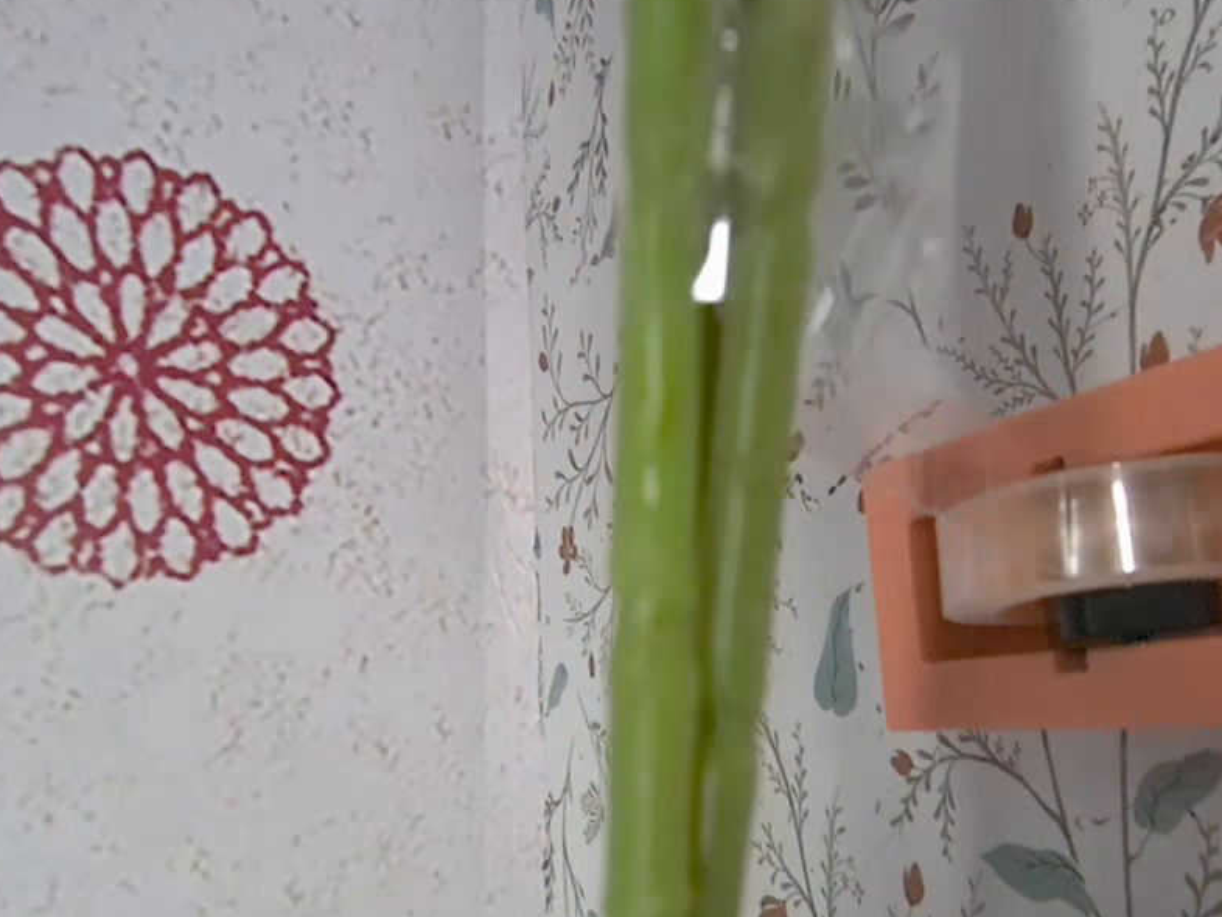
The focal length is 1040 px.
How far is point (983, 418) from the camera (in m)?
0.23
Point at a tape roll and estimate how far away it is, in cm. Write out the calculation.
Pixel: (1137, 516)
Endpoints: (1113, 464), (1133, 585)
Apparent span = √((1133 − 1113)² + (585 − 464)²) = 123 px
True span ≈ 1.4 cm
Depth = focal length × true span ÷ apparent span = 1040 × 1.4 ÷ 123 = 11.8 cm
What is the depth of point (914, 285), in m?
0.25
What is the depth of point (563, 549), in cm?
43.8
